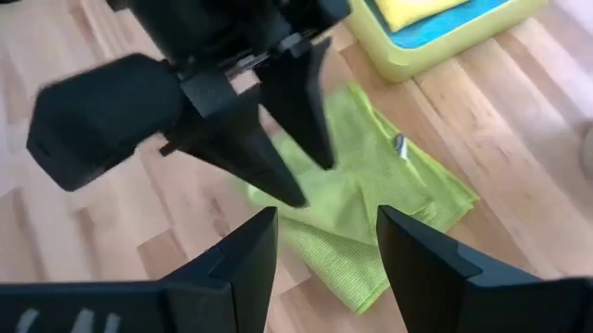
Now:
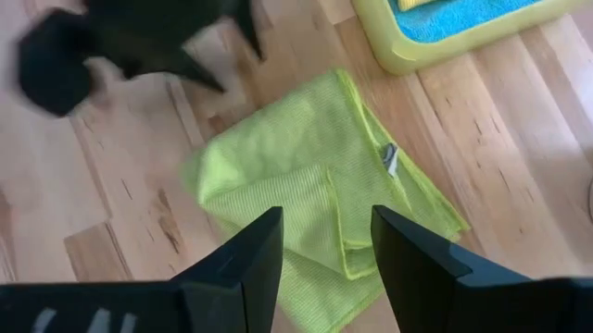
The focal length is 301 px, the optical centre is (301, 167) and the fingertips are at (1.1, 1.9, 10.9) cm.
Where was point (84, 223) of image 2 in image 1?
[152, 233]
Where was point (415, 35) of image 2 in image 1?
[406, 46]
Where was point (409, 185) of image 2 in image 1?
[420, 167]
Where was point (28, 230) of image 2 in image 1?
[108, 242]
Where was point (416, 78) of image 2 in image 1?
[413, 83]
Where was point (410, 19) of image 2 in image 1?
[401, 37]
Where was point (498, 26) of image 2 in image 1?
[471, 28]
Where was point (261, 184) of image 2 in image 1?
[298, 178]
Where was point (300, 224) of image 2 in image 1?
[333, 207]
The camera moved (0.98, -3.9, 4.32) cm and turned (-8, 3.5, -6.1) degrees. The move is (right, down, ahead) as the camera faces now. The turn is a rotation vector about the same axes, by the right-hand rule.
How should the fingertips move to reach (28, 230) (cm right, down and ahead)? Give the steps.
Match in image 1: (108, 242)
Lens distortion: small
Corrected for the turn = (108, 242) rotated by (8, -3.5, 6.1) degrees = (80, 179)
Shift in x = 80 − 28 = 52 px
Pixels from centre = 80 − 301 = -221 px
Depth = (focal length × move right − pixels from centre × move ahead) ÷ shift = (301 × 0.98 − (-221) × 4.32) ÷ 52 = (294.98 − (-954.72)) ÷ 52 = 1249.7 ÷ 52 = 24.0 cm
Right of the camera ≈ -22.1 cm
Down from the camera ≈ 5.1 cm
From the fingertips = (right, down, depth) − fingertips = (-22.1, 5.1, 24.0) − (1.1, 1.9, 10.9) = (-23.2, 3.2, 13.1) cm
Would the fingertips close on that exact spot? no
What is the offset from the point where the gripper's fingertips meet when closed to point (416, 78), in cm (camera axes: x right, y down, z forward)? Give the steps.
Match in image 1: (413, 83)
Lens distortion: small
Corrected for the turn = (413, 83) rotated by (8, -3.5, 6.1) degrees = (408, 50)
Shift in y = 50 − 78 = -28 px
Pixels from centre = 50 − 167 = -117 px
Depth = (focal length × move down − pixels from centre × move ahead) ÷ shift = (301 × (-3.9) − (-117) × 4.32) ÷ (-28) = (-1173.9 − (-505.44)) ÷ (-28) = -668.46 ÷ (-28) = 23.9 cm
Right of the camera = (x − centre x) × depth ÷ focal length = (416 − 301) × 23.9 ÷ 301 = 9.1 cm
Down from the camera = (y − centre y) × depth ÷ focal length = (78 − 167) × 23.9 ÷ 301 = -7.1 cm
From the fingertips = (right, down, depth) − fingertips = (9.1, -7.1, 23.9) − (1.1, 1.9, 10.9) = (8.0, -9.0, 13.0) cm
Would the fingertips close on that exact spot? no
